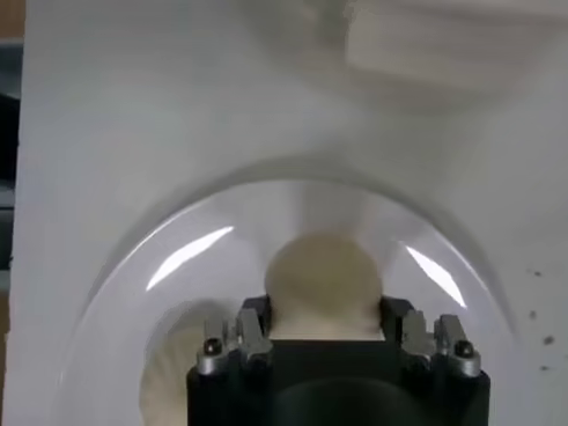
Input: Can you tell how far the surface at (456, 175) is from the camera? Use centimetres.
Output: about 30.6 centimetres
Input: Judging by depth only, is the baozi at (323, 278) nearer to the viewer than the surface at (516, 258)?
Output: yes
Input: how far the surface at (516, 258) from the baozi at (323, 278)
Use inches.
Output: about 7.2 inches
